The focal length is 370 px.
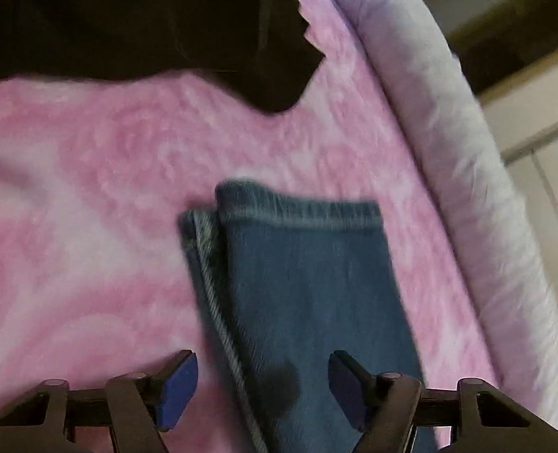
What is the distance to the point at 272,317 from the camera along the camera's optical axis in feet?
0.56

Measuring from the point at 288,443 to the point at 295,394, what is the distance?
0.078ft

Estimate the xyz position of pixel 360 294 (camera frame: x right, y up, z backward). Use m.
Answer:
(0.054, -0.044, -0.238)

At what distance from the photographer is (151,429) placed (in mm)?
64

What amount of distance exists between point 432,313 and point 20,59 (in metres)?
0.38

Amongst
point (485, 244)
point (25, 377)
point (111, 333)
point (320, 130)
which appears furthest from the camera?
point (485, 244)

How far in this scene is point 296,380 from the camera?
16.4 cm

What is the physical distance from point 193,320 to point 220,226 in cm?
4.8

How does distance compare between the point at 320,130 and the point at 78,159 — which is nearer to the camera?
the point at 78,159

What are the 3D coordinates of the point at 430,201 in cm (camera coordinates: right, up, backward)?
(20.4, 3.8, -47.2)

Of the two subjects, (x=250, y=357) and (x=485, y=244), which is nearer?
(x=250, y=357)

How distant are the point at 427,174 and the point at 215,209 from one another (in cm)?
38.4

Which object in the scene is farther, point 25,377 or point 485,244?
point 485,244

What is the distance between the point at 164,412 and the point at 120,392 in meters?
0.01

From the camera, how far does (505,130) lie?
152.7 centimetres

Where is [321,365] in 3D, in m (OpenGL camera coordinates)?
(0.022, -0.071, -0.182)

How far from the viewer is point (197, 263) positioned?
157 millimetres

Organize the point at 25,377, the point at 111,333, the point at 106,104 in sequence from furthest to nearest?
1. the point at 106,104
2. the point at 111,333
3. the point at 25,377

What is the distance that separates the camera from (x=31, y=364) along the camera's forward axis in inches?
3.58

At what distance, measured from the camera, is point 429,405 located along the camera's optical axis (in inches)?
3.11

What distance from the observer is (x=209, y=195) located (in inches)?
7.28

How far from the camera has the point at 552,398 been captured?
38.5 cm

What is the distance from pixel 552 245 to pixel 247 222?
1.80 meters
